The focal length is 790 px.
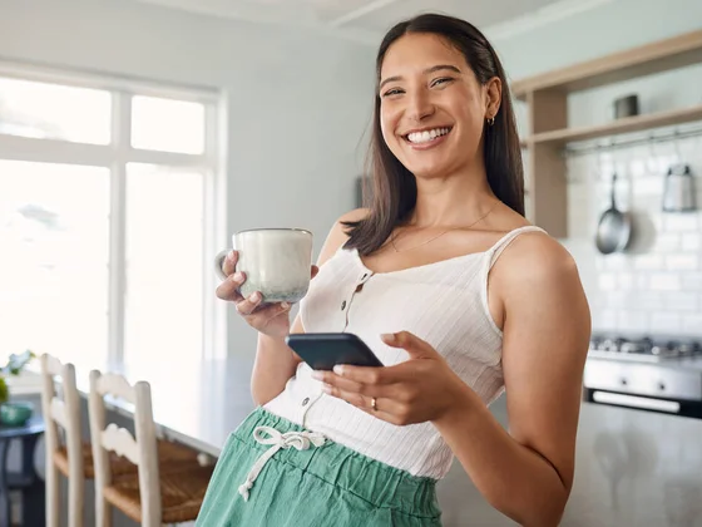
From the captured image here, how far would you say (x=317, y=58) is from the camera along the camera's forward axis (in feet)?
16.4

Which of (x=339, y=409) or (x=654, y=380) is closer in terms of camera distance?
(x=339, y=409)

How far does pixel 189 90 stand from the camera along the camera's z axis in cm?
456

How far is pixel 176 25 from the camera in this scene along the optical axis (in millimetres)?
4436

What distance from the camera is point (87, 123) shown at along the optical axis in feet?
14.2

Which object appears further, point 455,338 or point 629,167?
point 629,167

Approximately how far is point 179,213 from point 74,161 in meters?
0.70

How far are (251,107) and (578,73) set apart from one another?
1.90 meters

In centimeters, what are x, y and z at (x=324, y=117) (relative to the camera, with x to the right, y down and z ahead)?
(-17, -94, 504)

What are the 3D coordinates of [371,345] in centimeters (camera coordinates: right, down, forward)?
(3, 10, 100)

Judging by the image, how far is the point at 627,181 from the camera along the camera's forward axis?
4.13 meters

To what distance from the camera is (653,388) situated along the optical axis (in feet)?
10.9

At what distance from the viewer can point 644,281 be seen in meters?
4.01

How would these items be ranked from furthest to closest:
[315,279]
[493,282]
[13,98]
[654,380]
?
[13,98], [654,380], [315,279], [493,282]

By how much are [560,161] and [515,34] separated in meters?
0.94

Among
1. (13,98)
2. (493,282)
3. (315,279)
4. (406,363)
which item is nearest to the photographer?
(406,363)

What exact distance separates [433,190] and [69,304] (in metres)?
3.58

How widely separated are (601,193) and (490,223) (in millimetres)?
3428

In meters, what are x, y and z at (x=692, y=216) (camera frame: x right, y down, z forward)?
(1.65, -0.23, 3.79)

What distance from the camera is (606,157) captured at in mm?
4233

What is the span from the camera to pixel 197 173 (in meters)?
4.76

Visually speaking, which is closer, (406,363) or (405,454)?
(406,363)

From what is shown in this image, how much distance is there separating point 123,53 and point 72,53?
27 centimetres
